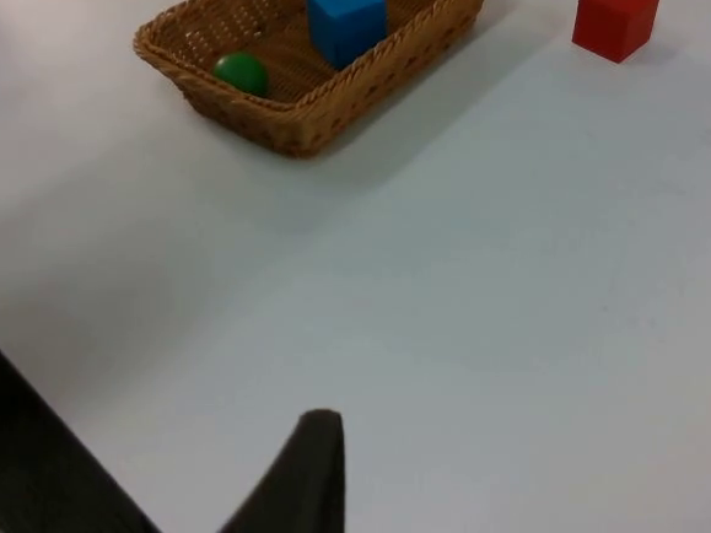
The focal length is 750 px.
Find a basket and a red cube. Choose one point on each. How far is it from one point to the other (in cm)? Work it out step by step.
Basket: at (299, 134), depth ≈ 55.4 cm
Red cube: at (614, 15), depth ≈ 62.4 cm
Offset in the image plane ≈ 27.7 cm
Depth offset = 62.4 − 55.4 = 7.0 cm
Straight-line distance = √(offset in the image plane² + depth offset²) = √(27.7² + 7.0²) = 28.6 cm
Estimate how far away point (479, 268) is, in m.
0.504
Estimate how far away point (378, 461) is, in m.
0.415
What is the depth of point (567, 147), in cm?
58.2
